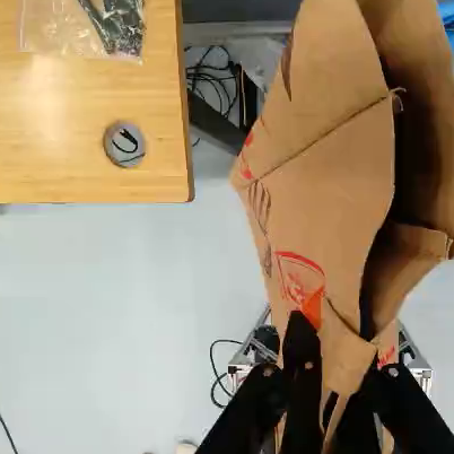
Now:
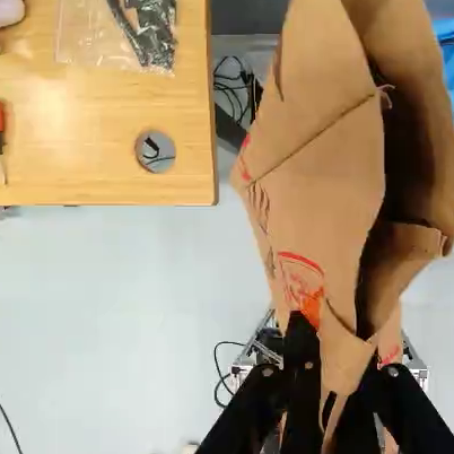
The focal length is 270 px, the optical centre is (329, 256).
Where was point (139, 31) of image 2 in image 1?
[105, 15]
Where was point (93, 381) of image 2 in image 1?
[85, 380]
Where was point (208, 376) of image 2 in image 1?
[204, 375]
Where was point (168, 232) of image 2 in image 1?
[157, 229]
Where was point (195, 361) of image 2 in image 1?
[188, 360]
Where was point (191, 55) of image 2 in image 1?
[160, 41]
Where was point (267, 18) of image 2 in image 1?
[248, 4]
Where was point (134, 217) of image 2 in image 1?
[122, 214]
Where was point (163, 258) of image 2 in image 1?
[152, 255]
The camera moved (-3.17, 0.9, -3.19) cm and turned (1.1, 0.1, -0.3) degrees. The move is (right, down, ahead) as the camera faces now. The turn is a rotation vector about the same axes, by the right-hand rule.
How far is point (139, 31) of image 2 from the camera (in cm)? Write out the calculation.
In image 1: (105, 15)
Lens distortion: too large to triangulate
Depth by eye: about 47.7 cm
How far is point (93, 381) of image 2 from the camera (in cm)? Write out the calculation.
In image 1: (85, 380)
Lens distortion: too large to triangulate
Depth by eye: about 137.3 cm
